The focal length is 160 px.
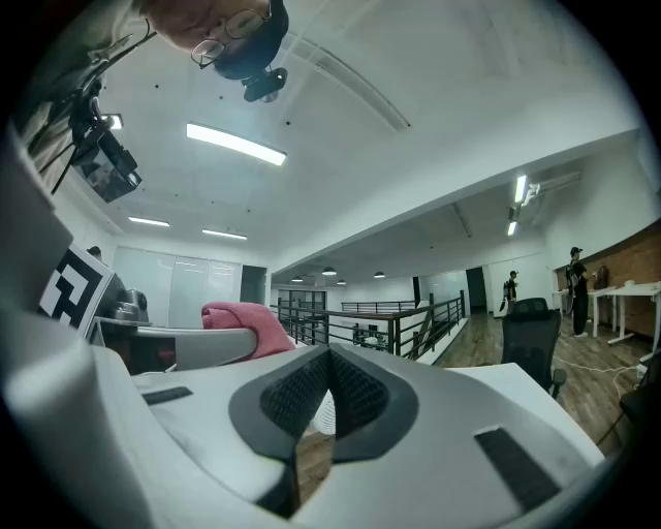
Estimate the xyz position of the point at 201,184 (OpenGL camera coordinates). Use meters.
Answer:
(-2.861, 1.737, -2.693)

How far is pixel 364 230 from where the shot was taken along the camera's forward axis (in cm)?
211.3

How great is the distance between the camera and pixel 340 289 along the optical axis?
290.70 inches

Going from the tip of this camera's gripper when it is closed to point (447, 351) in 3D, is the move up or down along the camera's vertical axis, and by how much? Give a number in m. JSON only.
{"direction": "down", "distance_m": 1.693}

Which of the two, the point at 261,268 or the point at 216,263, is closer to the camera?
the point at 216,263

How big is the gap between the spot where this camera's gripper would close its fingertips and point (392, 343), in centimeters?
190.4

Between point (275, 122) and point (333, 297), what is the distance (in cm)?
674.9

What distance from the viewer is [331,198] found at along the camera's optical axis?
9.310 ft

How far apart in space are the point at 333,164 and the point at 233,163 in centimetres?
186.4

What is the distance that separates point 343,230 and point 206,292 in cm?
428.3

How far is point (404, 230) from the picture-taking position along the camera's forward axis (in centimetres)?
472.2

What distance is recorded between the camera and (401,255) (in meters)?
5.918

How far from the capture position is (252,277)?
17.316ft

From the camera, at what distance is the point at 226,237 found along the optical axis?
4.338 m

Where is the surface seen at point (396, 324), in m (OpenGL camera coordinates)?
(0.800, -0.761, -1.712)

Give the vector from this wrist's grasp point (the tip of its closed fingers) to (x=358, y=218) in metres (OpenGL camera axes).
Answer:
(0.437, 0.687, -2.105)

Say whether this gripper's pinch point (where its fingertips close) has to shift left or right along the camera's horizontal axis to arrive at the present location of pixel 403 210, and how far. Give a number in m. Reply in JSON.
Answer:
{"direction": "right", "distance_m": 0.846}

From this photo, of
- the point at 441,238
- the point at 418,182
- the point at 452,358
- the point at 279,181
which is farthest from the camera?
the point at 441,238

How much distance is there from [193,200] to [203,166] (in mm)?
1456

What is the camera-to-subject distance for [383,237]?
5.213 meters

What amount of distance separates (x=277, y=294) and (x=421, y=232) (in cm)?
604.9

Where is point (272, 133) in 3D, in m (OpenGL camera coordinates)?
(-0.865, 1.932, -1.876)

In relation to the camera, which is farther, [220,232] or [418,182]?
[220,232]

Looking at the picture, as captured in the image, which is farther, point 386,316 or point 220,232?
point 220,232

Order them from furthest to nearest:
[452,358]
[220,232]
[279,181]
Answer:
[220,232] → [279,181] → [452,358]

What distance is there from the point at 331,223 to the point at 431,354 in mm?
2951

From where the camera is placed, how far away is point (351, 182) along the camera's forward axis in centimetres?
241.3
